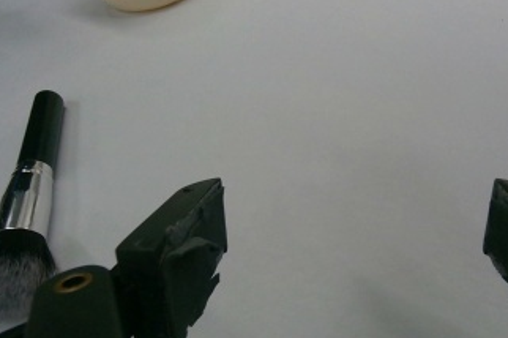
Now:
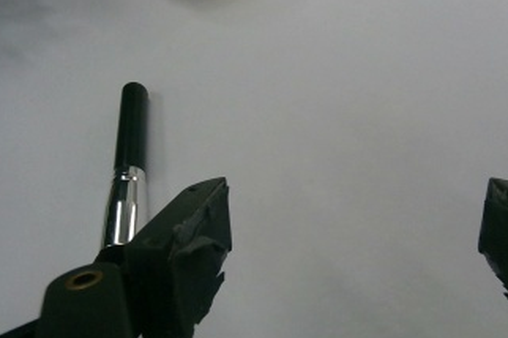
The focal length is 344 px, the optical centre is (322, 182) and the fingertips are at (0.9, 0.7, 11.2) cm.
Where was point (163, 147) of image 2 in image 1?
[76, 147]
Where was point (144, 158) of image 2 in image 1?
[54, 157]
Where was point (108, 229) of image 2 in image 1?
[0, 216]
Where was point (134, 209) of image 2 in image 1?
[34, 199]
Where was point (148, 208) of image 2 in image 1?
[53, 200]
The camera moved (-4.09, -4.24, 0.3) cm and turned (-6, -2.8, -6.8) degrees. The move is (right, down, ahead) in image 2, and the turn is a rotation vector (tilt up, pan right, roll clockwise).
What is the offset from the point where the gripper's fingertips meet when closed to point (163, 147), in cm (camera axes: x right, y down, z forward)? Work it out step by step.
In image 1: (76, 147)
Lens distortion: small
Corrected for the turn = (76, 147) rotated by (6, 2.8, 6.8) degrees = (104, 84)
Shift in y = 84 − 147 = -63 px
Pixels from centre = 84 − 182 = -98 px
Depth = (focal length × move down − pixels from centre × move ahead) / shift = (344 × (-4.24) − (-98) × 0.3) / (-63) = (-1458.56 − (-29.4)) / (-63) = -1429.16 / (-63) = 22.7 cm
Right of the camera = (x − centre x) × depth / focal length = (163 − 322) × 22.7 / 344 = -10.5 cm
Down from the camera = (y − centre y) × depth / focal length = (147 − 182) × 22.7 / 344 = -2.3 cm
From the fingertips = (right, down, depth) − fingertips = (-10.5, -2.3, 22.7) − (0.9, 0.7, 11.2) = (-11.4, -3.0, 11.5) cm
If I closed now, would that point be between the fingertips? no
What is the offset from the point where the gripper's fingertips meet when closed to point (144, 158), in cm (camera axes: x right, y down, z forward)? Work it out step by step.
In image 1: (54, 157)
Lens distortion: small
Corrected for the turn = (54, 157) rotated by (6, 2.8, 6.8) degrees = (82, 92)
Shift in y = 92 − 158 = -66 px
Pixels from centre = 92 − 182 = -90 px
Depth = (focal length × move down − pixels from centre × move ahead) / shift = (344 × (-4.24) − (-90) × 0.3) / (-66) = (-1458.56 − (-27)) / (-66) = -1431.56 / (-66) = 21.7 cm
Right of the camera = (x − centre x) × depth / focal length = (144 − 322) × 21.7 / 344 = -11.2 cm
Down from the camera = (y − centre y) × depth / focal length = (158 − 182) × 21.7 / 344 = -1.5 cm
From the fingertips = (right, down, depth) − fingertips = (-11.2, -1.5, 21.7) − (0.9, 0.7, 11.2) = (-12.1, -2.2, 10.5) cm
If I closed now, would that point be between the fingertips? no
